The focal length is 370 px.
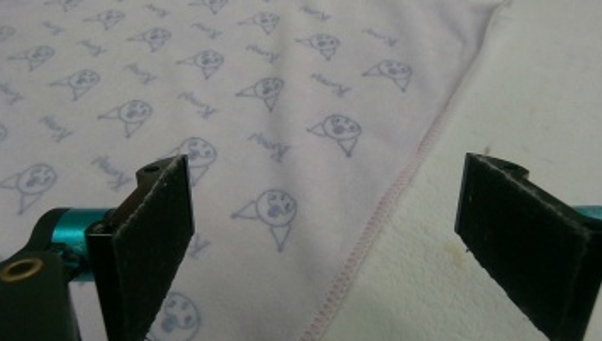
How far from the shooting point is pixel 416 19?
26.4 cm

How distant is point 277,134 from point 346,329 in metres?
0.10

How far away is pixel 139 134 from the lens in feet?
0.65

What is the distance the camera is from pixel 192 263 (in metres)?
0.15

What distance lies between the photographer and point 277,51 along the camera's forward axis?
0.24 metres

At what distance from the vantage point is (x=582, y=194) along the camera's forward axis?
0.17 meters

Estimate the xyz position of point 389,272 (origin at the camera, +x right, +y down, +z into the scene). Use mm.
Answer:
(35, 40, 148)

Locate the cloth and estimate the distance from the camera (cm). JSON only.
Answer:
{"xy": [207, 70], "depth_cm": 23.2}

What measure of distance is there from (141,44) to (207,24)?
0.05 metres

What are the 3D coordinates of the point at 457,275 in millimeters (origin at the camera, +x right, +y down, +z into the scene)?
(61, 41, 147)

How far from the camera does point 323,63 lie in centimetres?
23.4

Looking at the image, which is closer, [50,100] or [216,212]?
[216,212]

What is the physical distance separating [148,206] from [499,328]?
5.02 inches

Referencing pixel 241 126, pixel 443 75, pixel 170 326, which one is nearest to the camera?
pixel 170 326

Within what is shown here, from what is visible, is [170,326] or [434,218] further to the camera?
[434,218]

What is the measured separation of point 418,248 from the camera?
0.506 feet

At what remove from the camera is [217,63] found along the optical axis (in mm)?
236

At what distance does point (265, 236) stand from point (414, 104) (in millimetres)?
114
